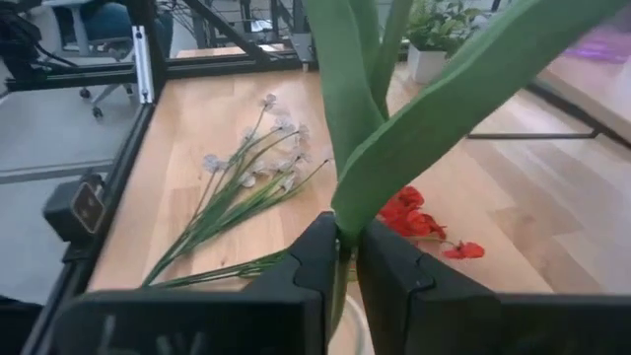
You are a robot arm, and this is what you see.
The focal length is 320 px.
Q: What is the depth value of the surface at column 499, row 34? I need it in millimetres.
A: The depth of the surface at column 499, row 34 is 67 millimetres.
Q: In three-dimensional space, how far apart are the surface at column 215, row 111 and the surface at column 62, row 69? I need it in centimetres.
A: Going straight from the surface at column 215, row 111 to the surface at column 62, row 69 covers 36.9 centimetres.
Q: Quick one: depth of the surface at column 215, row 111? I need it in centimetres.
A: The camera is separated from the surface at column 215, row 111 by 56.1 centimetres.
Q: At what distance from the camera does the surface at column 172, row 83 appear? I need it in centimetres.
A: The depth of the surface at column 172, row 83 is 66.1 centimetres.
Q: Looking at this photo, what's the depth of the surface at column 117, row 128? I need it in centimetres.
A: Looking through the camera, the surface at column 117, row 128 is about 208.2 centimetres away.
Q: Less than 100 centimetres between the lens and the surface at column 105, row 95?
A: no
